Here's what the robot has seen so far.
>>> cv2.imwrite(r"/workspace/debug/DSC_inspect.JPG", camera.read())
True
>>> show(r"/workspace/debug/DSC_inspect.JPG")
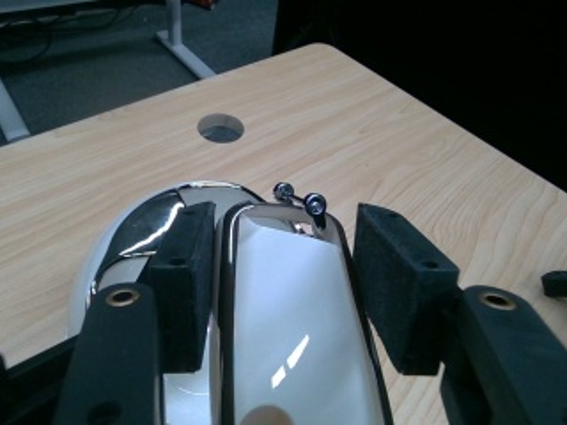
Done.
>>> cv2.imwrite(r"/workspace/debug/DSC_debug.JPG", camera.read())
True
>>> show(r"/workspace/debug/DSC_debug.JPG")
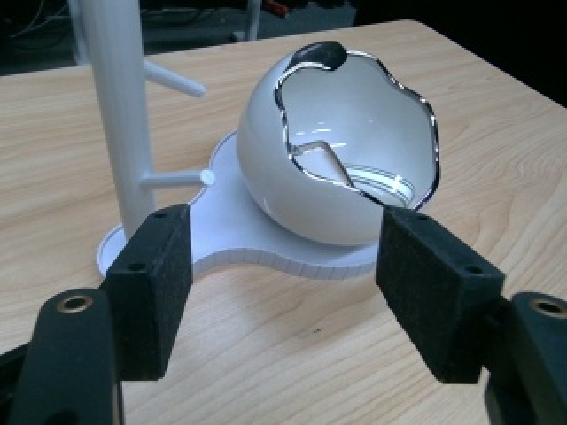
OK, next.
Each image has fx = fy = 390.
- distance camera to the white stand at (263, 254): 26.1 centimetres
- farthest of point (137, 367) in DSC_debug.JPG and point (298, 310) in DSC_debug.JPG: point (298, 310) in DSC_debug.JPG
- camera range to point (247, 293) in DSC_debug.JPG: 25.1 centimetres
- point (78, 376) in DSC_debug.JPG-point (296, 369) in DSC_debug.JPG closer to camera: point (78, 376) in DSC_debug.JPG
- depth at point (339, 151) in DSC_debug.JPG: 29.4 centimetres
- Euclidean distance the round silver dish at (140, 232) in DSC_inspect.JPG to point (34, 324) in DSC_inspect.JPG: 14.6 centimetres
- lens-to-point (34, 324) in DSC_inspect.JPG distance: 24.5 centimetres
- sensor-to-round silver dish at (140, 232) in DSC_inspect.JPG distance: 16.8 centimetres
